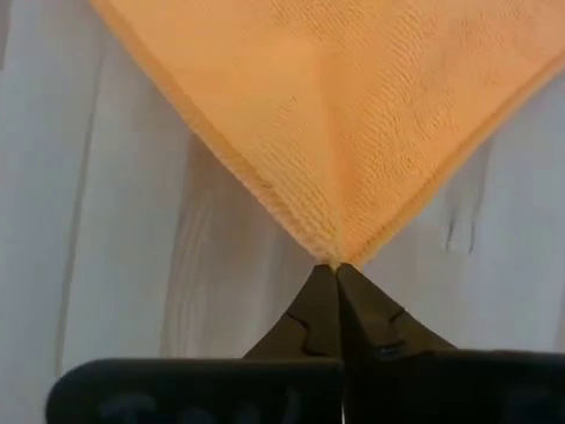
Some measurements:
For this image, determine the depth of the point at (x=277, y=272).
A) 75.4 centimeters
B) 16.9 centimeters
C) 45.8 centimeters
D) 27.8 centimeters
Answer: B
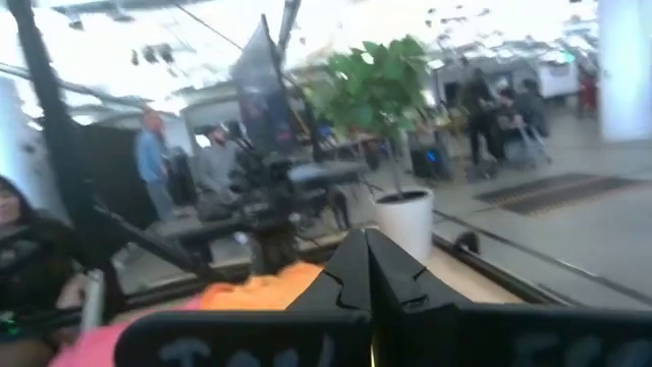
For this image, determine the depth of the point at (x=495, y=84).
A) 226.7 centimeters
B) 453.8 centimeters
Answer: B
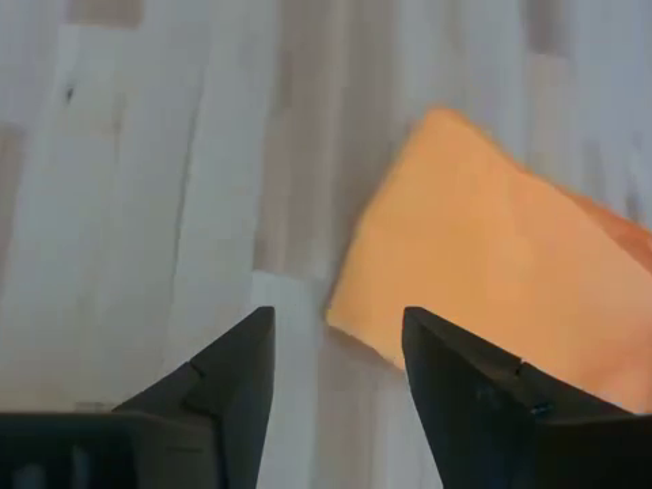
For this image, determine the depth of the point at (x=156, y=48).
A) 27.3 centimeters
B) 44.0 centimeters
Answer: A
